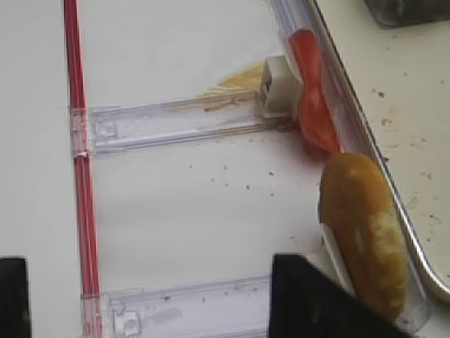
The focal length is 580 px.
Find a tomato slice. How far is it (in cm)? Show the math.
Position in the image: (314, 118)
Endpoints: (298, 30), (322, 150)
Apparent span = √((322 - 298)² + (150 - 30)²) = 122 px
Real span ≈ 7.3 cm
Depth = focal length · real span / apparent span = 580 · 7.3 / 122 = 34.7 cm
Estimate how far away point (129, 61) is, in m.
0.408
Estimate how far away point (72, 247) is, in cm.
33.4
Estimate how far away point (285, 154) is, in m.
0.362
